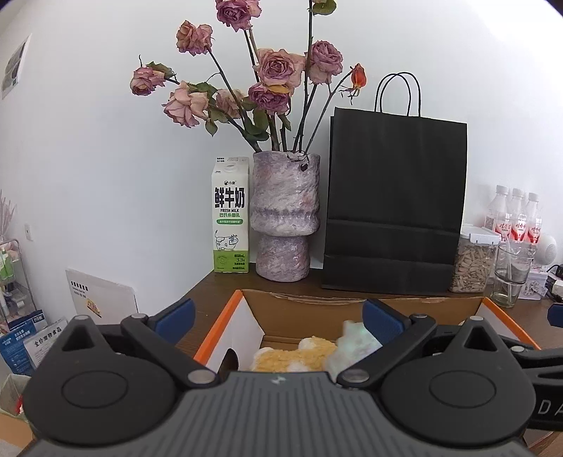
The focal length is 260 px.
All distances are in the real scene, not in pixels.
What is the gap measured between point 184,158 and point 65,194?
0.57 m

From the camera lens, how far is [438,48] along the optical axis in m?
0.41

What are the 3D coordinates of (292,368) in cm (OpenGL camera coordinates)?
(1.1, -10.8, -19.4)

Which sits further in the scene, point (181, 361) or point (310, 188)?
point (310, 188)

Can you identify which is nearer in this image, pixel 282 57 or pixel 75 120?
pixel 282 57

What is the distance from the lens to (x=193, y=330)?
0.33 m

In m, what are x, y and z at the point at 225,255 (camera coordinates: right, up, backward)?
(-0.108, -0.041, -0.523)

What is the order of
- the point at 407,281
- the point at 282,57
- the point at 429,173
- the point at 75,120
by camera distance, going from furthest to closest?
the point at 75,120, the point at 407,281, the point at 429,173, the point at 282,57

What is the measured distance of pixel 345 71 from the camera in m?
0.47

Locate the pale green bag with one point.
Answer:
(358, 343)

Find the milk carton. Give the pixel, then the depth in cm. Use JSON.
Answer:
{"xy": [231, 219], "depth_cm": 50.6}

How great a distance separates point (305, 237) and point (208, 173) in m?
0.28

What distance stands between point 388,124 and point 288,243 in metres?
0.29

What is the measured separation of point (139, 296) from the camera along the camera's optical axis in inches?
29.20

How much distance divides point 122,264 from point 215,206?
1.505 feet

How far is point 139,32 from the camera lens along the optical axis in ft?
1.72

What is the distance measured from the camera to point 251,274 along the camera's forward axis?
0.53 m

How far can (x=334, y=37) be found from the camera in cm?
45.5

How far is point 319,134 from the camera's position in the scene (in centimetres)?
50.7
